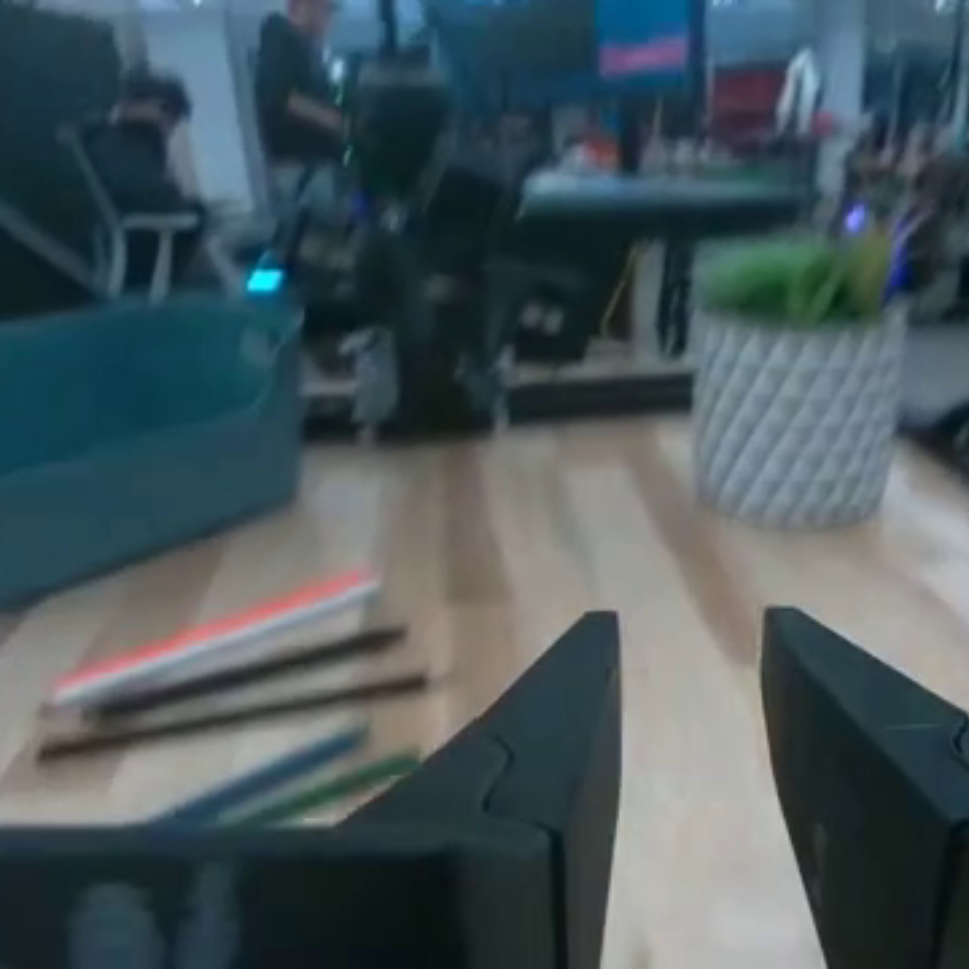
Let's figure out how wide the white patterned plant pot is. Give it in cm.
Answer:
Somewhere near 12.4 centimetres.
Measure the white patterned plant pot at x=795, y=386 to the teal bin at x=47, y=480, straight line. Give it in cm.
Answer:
41.6 centimetres
